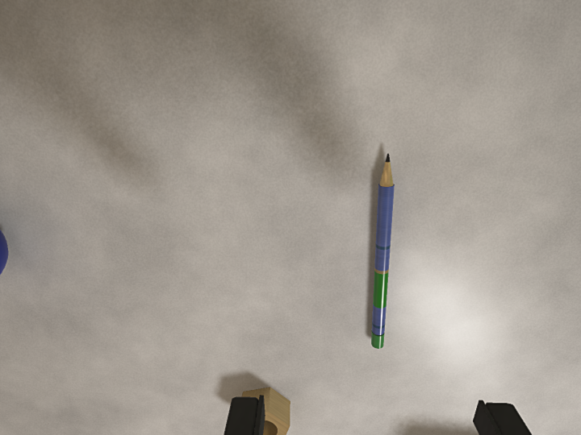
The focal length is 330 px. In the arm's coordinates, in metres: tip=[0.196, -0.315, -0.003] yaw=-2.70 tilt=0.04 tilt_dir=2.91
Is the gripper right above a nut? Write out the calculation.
Nut: at (273, 410)
Going straight down, the gripper lands at: (343, 290)
Offset right in the picture ~ -0.041 m
Offset up in the picture ~ -0.079 m
Picture right, in the arm's axes = (cos(yaw), sin(yaw)) = (cos(-2.70), sin(-2.70)) = (-0.904, -0.427)
Picture up, in the arm's axes = (-sin(yaw), cos(yaw)) = (0.427, -0.904)
Move = offset right * picture right + offset up * picture up = -0.041 * (-0.904, -0.427) + (-0.079) * (0.427, -0.904) = (0.003, 0.089) m
New position = tip + move = (0.196, -0.315) + (0.003, 0.089) = (0.199, -0.226) m
Distance to move = sqrt(0.003**2 + 0.089**2) = 0.089 m
Lined up (within 0.02 m)? 0.089 >= 0.02, so no
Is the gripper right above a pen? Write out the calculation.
Pen: at (382, 254)
Going straight down, the gripper lands at: (343, 290)
Offset right in the picture ~ 0.017 m
Offset up in the picture ~ 0.026 m
Picture right, in the arm's axes = (cos(yaw), sin(yaw)) = (cos(-2.70), sin(-2.70)) = (-0.904, -0.427)
Picture up, in the arm's axes = (-sin(yaw), cos(yaw)) = (0.427, -0.904)
Move = offset right * picture right + offset up * picture up = 0.017 * (-0.904, -0.427) + 0.026 * (0.427, -0.904) = (-0.004, -0.031) m
New position = tip + move = (0.196, -0.315) + (-0.004, -0.031) = (0.192, -0.346) m
Distance to move = sqrt((-0.004)**2 + (-0.031)**2) = 0.031 m
Lined up (within 0.02 m)? 0.031 >= 0.02, so no
